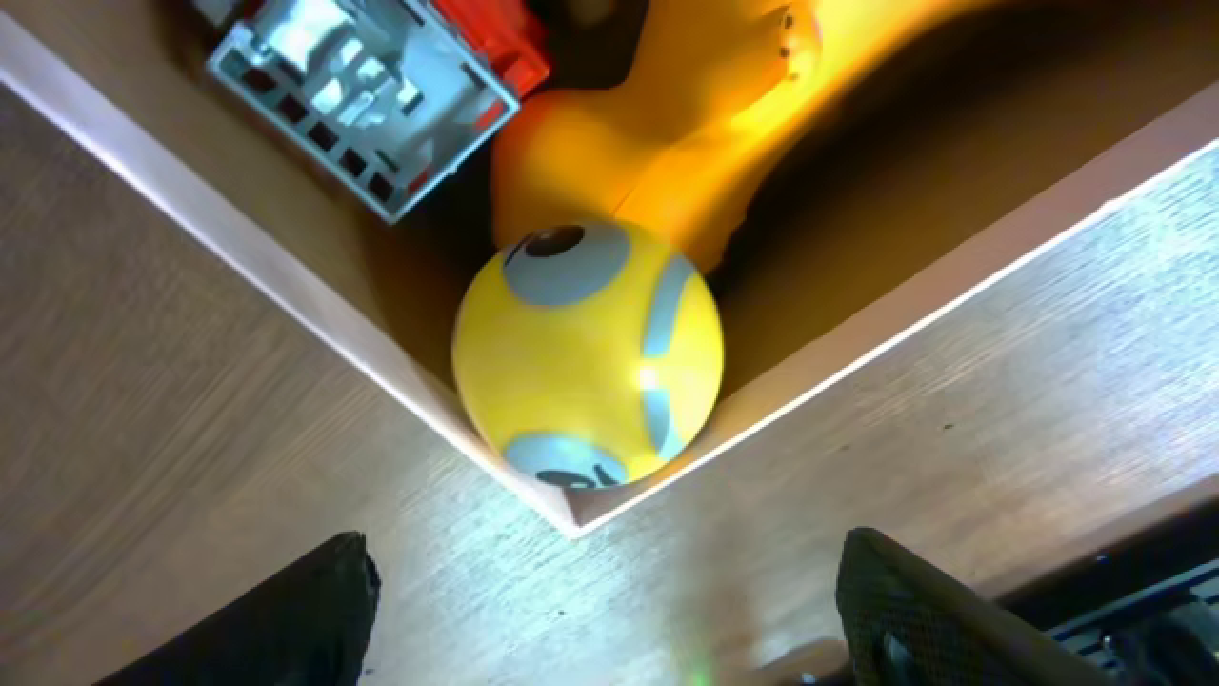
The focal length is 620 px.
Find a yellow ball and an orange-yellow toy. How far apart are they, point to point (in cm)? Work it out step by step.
Yellow ball: at (591, 336), depth ≈ 11.5 cm
Orange-yellow toy: at (650, 153), depth ≈ 14.1 cm
Difference across the image ≈ 4.4 cm
Depth difference = 14.1 − 11.5 = 2.6 cm
Total distance = √(difference across the image² + depth difference²) = √(4.4² + 2.6²) = 5.1 cm
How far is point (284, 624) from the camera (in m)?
0.07
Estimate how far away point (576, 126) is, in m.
0.14
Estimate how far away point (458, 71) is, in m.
0.12
